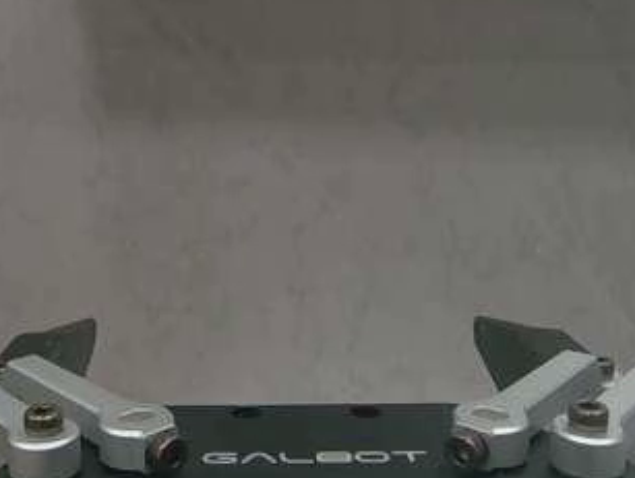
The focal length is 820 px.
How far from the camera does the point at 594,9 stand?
56.9 centimetres

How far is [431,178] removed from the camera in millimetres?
596

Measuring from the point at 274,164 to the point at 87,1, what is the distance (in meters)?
0.181

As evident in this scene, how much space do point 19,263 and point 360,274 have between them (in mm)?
259

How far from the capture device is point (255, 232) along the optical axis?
0.605 metres

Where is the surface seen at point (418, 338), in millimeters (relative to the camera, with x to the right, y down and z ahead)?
(73, 71, 623)

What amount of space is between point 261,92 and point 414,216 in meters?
0.143

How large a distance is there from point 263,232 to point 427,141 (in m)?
0.136

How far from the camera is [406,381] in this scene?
0.631m

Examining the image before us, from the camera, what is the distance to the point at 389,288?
615 mm

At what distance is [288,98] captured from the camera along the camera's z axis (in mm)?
582

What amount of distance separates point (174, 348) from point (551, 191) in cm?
30.1

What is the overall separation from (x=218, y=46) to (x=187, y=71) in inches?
1.14

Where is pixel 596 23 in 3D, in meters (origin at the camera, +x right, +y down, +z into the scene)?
(0.194, -0.151, 0.572)

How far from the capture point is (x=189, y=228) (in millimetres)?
604

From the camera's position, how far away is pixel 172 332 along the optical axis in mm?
623

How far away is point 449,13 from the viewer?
0.570 metres

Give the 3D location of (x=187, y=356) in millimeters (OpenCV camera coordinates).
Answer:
(-101, 88, 627)
